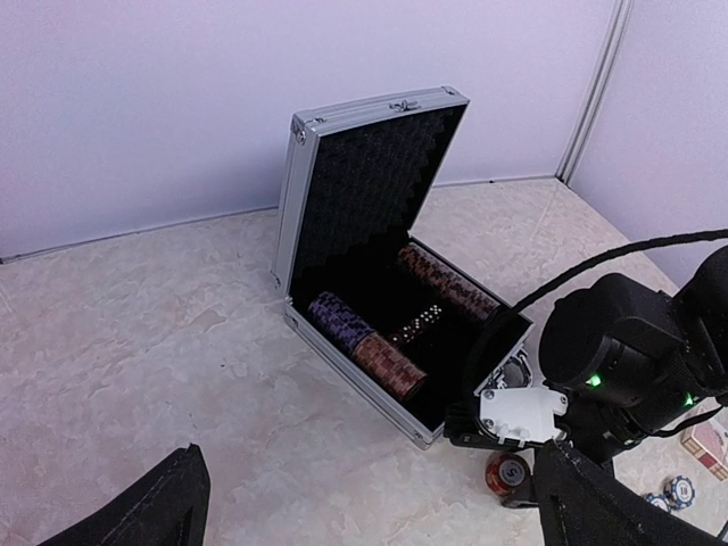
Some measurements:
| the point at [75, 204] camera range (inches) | 17.9 |
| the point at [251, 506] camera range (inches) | 11.3 |
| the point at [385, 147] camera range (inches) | 14.5 |
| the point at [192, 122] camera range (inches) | 18.5 |
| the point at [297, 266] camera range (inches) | 16.3 |
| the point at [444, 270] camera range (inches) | 18.7 |
